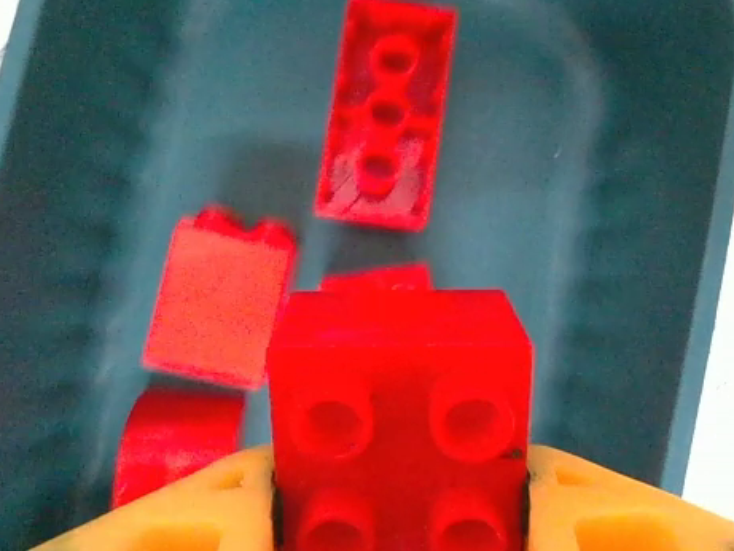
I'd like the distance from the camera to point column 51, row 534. It's roughly 18.4 cm from the lens.
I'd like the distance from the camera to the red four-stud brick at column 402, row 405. It's roughly 7.3 cm from the lens.
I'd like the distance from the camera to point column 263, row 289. It's roughly 16.5 cm from the lens.
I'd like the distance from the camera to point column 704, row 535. It's roughly 6.5 cm from the lens.
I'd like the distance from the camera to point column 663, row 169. It's roughly 16.3 cm from the lens.
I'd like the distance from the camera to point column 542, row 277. It's roughly 19.8 cm from the lens.
